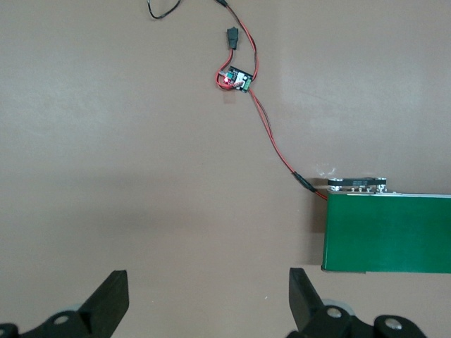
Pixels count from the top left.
To grasp the small circuit board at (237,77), the jaws have to slide right.
The small circuit board appears at a camera distance of 0.53 m.
The up/down move of the end effector in its own frame that lines it up with the small circuit board is 0.21 m up.
